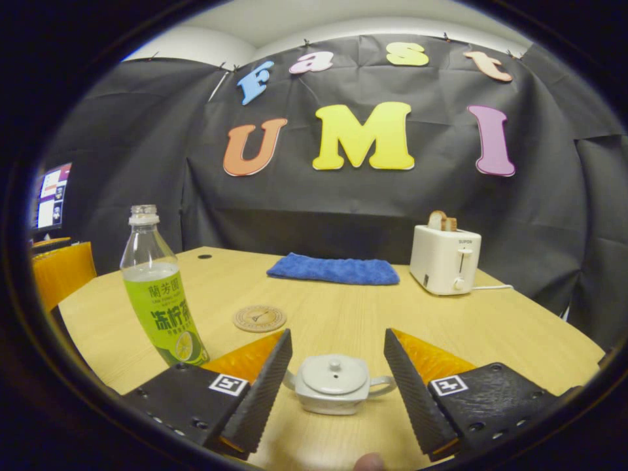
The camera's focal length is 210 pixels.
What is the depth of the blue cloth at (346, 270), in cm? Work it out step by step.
True size ~ 35.6 cm
Edges: (274, 265), (396, 274)
Size in pixels = sqrt((396 - 274)**2 + (274 - 265)**2) = 122 px
Depth = focal length * true size / size in pixels = 210 * 35.6 / 122 = 61.3 cm
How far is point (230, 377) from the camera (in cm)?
6.5
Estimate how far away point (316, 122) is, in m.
0.70
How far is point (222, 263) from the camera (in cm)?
61.2
